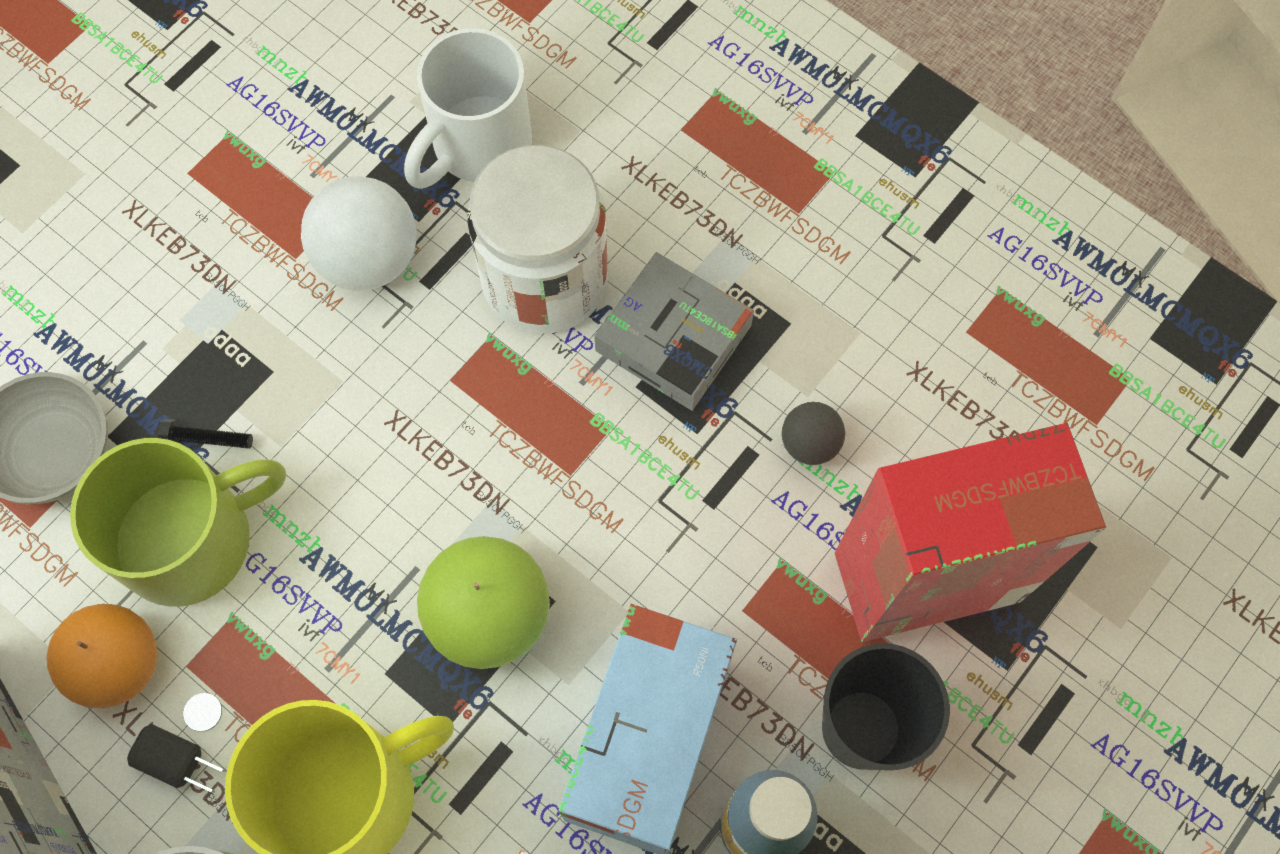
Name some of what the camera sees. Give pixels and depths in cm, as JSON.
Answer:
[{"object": "plug", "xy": [166, 757], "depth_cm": 84.5}, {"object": "ball", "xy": [813, 433], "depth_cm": 89.2}]

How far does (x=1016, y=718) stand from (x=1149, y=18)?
1.335 meters

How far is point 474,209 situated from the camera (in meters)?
0.862

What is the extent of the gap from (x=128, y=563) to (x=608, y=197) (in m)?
0.392

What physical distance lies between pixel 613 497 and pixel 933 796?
0.265m

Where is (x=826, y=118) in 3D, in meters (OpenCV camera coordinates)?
(0.130, -0.215, 1.010)

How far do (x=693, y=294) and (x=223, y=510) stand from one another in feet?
1.053

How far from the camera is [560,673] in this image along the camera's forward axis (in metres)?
0.881

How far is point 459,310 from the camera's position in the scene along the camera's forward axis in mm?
960

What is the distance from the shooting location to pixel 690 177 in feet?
3.262

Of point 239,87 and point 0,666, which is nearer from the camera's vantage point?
point 0,666

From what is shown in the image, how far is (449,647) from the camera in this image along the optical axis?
0.832 metres

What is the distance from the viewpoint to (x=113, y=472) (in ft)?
2.838

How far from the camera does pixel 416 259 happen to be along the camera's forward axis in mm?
973

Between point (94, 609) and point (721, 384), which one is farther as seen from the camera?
point (721, 384)

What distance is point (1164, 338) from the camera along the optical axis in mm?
955

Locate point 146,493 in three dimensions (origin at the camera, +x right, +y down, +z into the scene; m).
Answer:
(-0.311, 0.042, 0.913)

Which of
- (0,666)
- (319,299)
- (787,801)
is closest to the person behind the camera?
(787,801)
